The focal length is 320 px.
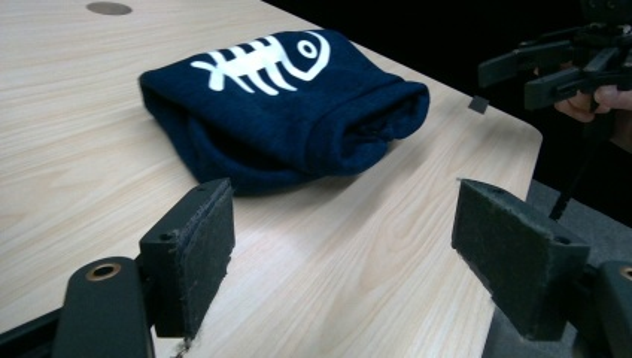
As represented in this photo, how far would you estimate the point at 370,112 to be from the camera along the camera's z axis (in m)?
0.240

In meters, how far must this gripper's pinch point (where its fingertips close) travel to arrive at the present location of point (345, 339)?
0.090

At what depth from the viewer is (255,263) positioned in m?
0.186

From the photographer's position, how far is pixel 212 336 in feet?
0.501

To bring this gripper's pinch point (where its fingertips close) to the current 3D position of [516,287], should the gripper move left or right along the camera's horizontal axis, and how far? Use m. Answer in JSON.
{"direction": "right", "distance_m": 0.037}

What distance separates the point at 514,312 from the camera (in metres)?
0.075

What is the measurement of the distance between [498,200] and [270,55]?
245mm

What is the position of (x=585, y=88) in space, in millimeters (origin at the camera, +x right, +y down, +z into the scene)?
(223, -75, 266)

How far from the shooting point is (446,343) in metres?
0.174

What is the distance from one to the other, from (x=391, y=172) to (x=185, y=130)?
0.551ft

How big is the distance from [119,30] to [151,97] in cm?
19.9

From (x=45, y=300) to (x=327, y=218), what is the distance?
155 millimetres

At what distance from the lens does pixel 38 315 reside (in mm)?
144

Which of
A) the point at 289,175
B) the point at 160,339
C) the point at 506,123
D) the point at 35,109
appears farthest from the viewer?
the point at 506,123

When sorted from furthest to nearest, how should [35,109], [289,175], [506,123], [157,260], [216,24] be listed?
[216,24] → [506,123] → [35,109] → [289,175] → [157,260]

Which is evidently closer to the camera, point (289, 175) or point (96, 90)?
point (289, 175)

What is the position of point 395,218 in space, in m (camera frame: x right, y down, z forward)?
(0.058, 0.029, 0.237)

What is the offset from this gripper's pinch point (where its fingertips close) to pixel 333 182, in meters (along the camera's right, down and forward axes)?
(0.004, -0.005, 0.138)

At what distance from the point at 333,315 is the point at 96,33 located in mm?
386

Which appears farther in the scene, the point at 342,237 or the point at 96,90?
the point at 96,90

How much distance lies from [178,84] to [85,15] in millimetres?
270

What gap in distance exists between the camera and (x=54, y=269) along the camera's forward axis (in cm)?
16.0

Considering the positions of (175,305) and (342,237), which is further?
(342,237)

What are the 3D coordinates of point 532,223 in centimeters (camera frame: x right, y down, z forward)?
(4.8, 1.0, 7.1)

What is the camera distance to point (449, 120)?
0.377 m

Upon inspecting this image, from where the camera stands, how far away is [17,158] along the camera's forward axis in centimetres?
20.5

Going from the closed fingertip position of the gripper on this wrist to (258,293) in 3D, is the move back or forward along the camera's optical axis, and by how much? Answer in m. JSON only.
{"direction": "forward", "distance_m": 0.060}
